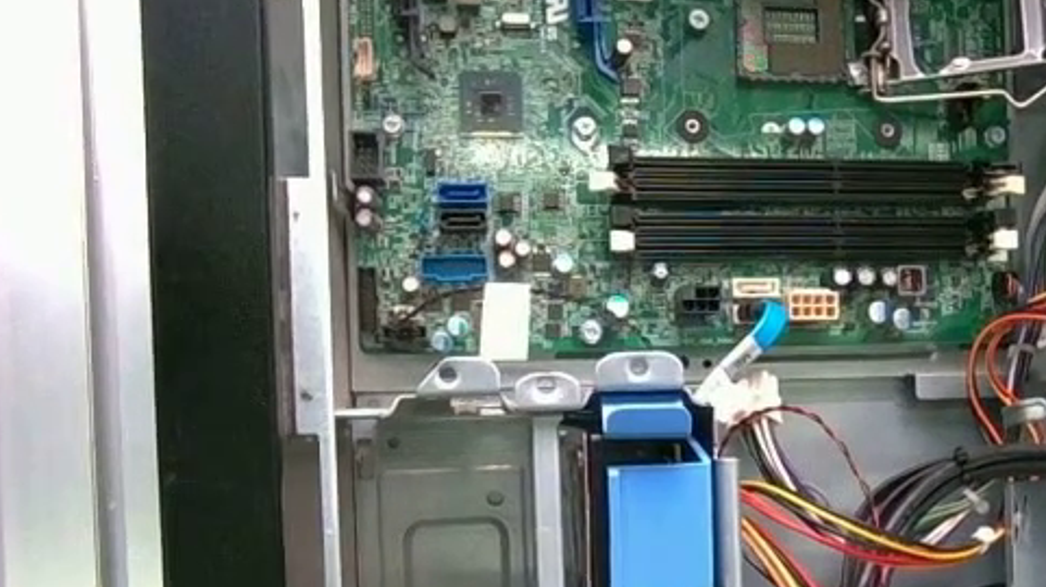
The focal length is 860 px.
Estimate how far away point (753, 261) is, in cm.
31.4
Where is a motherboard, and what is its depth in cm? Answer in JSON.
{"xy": [623, 140], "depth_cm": 30.9}
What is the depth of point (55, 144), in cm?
29.6
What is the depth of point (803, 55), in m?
0.317
